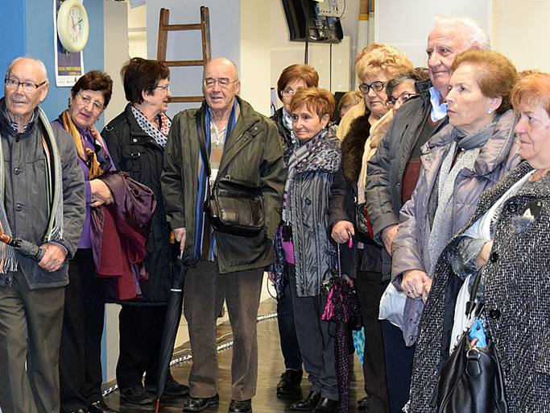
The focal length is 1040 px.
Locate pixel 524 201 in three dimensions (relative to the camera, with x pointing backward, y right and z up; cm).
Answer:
(-286, 66, 1)

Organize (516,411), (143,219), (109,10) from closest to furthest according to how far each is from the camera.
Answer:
(516,411)
(143,219)
(109,10)

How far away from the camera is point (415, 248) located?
148 inches

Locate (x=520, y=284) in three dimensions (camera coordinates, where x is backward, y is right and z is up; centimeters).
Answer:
(-279, 63, -20)

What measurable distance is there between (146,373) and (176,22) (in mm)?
3465

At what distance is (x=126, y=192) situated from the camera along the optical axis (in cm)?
492

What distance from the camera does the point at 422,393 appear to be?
126 inches

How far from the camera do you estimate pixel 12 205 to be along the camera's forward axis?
4169 millimetres

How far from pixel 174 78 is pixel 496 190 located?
17.0 feet

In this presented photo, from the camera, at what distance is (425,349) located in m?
3.20

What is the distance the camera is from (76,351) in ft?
15.7

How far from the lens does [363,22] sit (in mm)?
11087

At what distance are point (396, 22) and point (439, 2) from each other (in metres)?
0.43

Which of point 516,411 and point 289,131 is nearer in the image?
point 516,411

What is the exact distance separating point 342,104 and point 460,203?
266 cm

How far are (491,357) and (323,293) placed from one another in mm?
2123

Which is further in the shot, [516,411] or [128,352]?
[128,352]

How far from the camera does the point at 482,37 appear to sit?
4004mm

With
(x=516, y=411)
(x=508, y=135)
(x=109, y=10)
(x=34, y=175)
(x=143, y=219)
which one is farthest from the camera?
(x=109, y=10)

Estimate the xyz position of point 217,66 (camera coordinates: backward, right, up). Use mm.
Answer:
(-5139, -281, 681)

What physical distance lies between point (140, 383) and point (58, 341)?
3.64 feet

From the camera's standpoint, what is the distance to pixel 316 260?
5.02 meters

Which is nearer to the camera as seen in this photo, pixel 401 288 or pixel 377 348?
pixel 401 288
